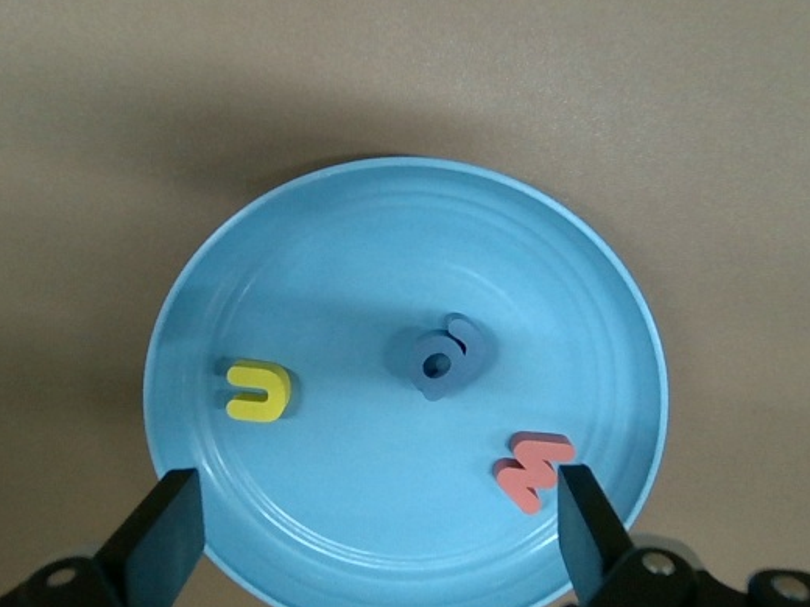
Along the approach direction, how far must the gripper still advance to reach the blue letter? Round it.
Around 7 cm
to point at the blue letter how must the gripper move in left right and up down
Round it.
Right by 2 cm and up by 1 cm
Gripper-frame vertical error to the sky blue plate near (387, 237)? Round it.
Up by 6 cm
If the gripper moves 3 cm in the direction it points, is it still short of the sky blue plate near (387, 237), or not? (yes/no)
Yes
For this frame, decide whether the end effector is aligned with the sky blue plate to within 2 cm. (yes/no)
No
